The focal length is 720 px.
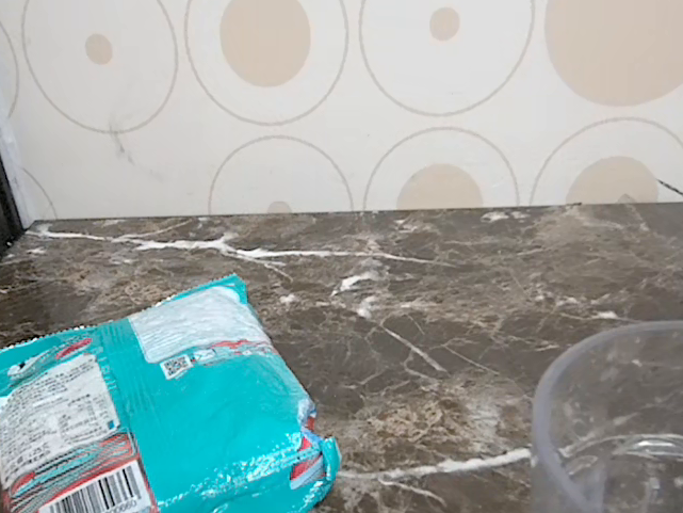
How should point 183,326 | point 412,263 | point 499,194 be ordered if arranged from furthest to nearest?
1. point 499,194
2. point 412,263
3. point 183,326

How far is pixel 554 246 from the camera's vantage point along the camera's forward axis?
1.364 ft

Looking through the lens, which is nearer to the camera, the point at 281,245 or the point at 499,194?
the point at 281,245

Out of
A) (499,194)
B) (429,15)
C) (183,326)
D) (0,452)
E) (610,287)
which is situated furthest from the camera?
(499,194)

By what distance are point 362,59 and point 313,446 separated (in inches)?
11.14

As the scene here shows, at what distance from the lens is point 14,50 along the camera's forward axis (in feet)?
1.566

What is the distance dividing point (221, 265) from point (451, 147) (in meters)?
0.175

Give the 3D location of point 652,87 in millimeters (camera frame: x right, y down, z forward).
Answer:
(190, -95, 474)

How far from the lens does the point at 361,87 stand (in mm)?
479

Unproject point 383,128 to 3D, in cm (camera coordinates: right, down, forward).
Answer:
(2.5, -7.7, 49.0)

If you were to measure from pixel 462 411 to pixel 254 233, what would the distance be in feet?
0.641

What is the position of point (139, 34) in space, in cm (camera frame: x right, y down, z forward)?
(-13.3, -13.3, 47.0)

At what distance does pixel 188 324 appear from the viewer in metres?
0.319

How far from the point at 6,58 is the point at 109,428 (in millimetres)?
313

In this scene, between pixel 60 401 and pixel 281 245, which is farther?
pixel 281 245

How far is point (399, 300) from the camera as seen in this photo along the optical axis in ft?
1.247

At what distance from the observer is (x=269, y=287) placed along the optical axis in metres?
0.398

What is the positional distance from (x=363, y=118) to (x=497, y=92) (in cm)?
8.6

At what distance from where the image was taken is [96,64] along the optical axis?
479 mm

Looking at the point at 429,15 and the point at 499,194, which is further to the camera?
the point at 499,194

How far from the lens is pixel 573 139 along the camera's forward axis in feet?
1.600

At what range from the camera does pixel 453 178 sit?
0.501 metres

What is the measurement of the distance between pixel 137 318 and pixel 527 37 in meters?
0.289
